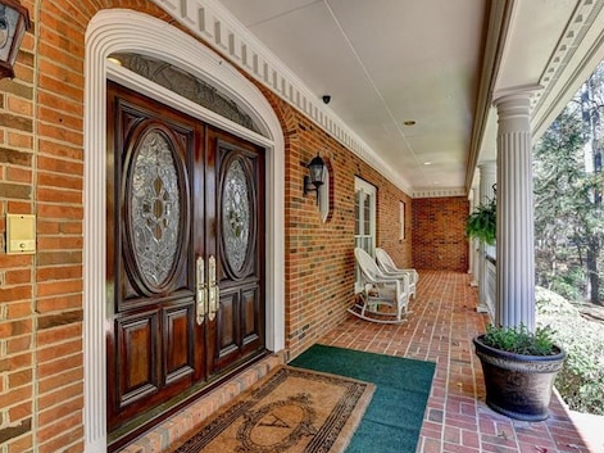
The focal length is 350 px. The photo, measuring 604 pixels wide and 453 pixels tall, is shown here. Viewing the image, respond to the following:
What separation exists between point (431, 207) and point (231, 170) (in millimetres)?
11033

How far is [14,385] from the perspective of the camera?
1.26m

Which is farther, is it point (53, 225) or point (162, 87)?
point (162, 87)

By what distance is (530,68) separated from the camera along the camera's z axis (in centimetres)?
268

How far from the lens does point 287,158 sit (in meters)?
3.57

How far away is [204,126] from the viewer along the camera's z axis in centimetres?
263

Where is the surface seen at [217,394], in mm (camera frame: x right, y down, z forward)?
(-628, 1235, 2471)

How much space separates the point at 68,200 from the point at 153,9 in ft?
4.21

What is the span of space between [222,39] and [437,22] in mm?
1557

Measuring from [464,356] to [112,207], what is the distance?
367cm

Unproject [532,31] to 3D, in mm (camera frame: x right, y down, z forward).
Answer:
(1351, -1146, 2172)

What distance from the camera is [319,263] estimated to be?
13.9 ft

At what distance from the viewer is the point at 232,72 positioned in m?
2.76

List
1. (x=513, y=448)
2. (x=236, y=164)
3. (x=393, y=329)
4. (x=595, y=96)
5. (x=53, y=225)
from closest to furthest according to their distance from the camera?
(x=53, y=225)
(x=513, y=448)
(x=236, y=164)
(x=393, y=329)
(x=595, y=96)

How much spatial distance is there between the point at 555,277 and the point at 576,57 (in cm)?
896

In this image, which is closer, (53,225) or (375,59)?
(53,225)

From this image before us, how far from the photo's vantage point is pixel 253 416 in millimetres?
2393

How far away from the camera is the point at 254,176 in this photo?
10.8 feet

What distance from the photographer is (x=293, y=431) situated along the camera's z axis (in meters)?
2.22

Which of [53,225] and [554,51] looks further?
[554,51]

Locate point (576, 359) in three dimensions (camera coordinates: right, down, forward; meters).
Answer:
(2.76, 1.36, 3.65)

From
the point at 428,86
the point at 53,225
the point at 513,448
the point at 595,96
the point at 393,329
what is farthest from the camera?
the point at 595,96

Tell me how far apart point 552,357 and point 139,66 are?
3.30 m
